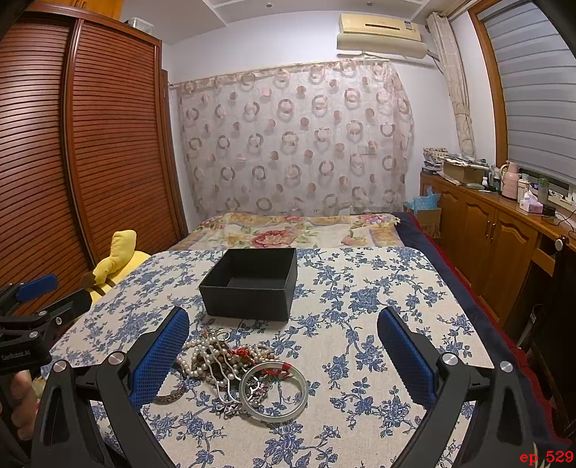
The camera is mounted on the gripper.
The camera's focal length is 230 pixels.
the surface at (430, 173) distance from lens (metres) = 1.86
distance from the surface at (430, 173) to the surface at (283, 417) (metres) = 2.30
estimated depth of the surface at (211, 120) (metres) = 2.05
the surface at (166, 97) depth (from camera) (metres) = 1.79
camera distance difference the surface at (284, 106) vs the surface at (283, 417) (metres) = 1.79
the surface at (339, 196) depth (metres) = 2.22
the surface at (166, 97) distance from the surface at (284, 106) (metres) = 1.20
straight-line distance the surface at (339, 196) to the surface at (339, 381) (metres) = 2.13
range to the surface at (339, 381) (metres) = 0.21
